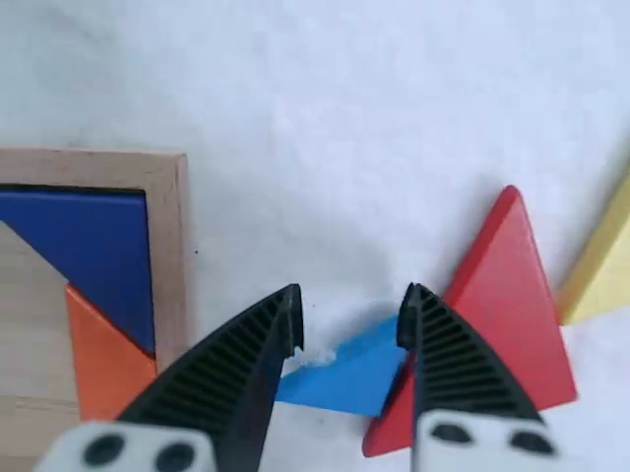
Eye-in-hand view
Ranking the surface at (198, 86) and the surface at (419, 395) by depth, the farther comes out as the surface at (198, 86).
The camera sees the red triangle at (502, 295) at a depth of 4.9in.
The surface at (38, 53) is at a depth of 4.5in.
